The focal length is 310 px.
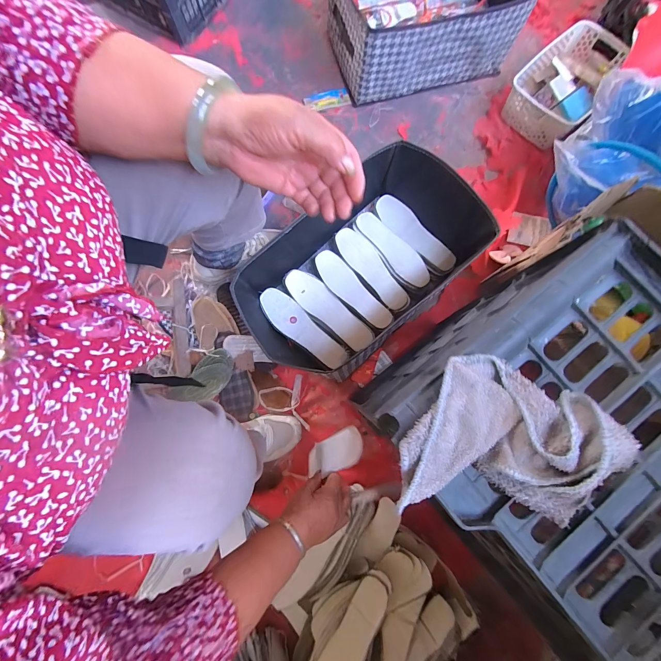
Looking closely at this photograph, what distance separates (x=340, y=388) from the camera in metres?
0.69

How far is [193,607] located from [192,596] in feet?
0.04

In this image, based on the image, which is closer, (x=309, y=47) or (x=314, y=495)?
(x=314, y=495)

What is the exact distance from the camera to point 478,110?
0.85 metres

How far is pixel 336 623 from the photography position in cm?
55.3

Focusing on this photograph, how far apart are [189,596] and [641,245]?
0.54m

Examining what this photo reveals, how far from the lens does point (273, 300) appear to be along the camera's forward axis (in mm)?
676

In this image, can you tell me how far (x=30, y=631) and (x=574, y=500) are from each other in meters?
0.36

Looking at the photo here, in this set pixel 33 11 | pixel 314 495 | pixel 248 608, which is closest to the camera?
pixel 33 11

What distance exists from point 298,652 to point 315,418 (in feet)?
1.38

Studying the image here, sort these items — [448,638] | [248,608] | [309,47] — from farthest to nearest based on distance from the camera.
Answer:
1. [309,47]
2. [448,638]
3. [248,608]

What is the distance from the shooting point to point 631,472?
23.5 centimetres

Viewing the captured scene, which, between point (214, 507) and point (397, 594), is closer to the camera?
point (214, 507)

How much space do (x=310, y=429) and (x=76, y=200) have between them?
0.58m

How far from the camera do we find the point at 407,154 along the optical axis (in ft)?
2.05

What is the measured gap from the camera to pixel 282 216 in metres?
0.79

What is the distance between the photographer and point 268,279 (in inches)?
25.75

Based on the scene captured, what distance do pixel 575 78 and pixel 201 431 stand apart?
1120 millimetres

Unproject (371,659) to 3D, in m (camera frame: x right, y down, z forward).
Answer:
(0.068, 0.554, 0.518)

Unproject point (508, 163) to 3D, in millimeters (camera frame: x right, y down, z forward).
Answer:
(478, -446, 826)

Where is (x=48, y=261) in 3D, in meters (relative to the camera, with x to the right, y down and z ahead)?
(-0.176, -0.043, 0.193)

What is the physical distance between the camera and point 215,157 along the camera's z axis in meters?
0.27

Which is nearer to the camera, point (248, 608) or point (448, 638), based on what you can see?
point (248, 608)
